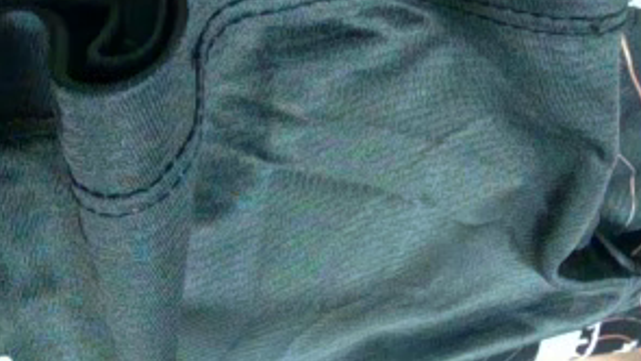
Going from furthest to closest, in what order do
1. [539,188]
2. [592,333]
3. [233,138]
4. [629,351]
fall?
[629,351] → [592,333] → [539,188] → [233,138]

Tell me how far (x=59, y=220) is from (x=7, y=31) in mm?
31

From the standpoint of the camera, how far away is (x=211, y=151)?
112mm

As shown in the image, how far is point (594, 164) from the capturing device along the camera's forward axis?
12.9 centimetres

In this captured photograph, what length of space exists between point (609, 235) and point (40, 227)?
0.491 ft

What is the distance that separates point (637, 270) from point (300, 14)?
135 millimetres

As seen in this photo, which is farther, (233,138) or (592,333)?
(592,333)

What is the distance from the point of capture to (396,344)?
185 mm

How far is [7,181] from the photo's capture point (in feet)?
0.322

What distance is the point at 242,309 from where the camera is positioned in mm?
142

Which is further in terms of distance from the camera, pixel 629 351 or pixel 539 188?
pixel 629 351

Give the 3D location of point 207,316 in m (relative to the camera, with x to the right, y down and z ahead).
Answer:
(-0.022, 0.027, 0.138)

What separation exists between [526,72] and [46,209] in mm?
75

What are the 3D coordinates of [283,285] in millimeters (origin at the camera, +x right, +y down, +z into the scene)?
(-7, 21, 142)

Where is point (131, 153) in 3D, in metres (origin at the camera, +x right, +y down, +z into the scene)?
(-0.022, -0.003, 0.081)

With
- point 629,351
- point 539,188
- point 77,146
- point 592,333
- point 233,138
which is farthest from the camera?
point 629,351

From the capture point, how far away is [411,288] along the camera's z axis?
0.165 metres

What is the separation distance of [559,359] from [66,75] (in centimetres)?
22.0

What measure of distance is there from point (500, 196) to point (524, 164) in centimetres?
1.1

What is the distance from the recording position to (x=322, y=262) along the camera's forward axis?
14.2cm

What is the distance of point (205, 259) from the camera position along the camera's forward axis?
125mm

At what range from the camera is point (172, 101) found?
0.262 feet

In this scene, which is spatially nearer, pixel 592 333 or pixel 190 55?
pixel 190 55
